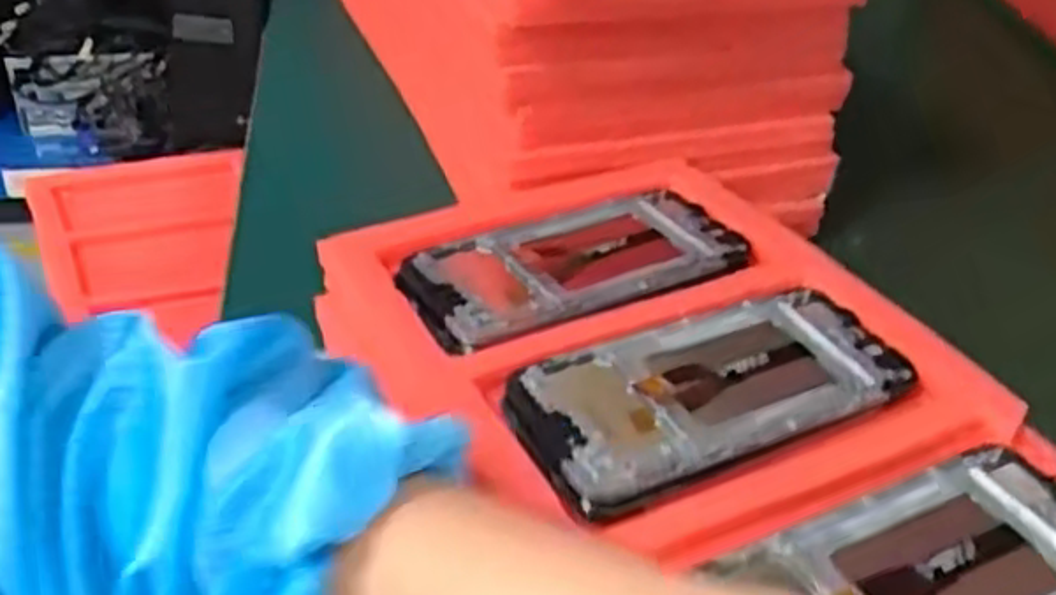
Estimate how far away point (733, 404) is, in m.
0.410
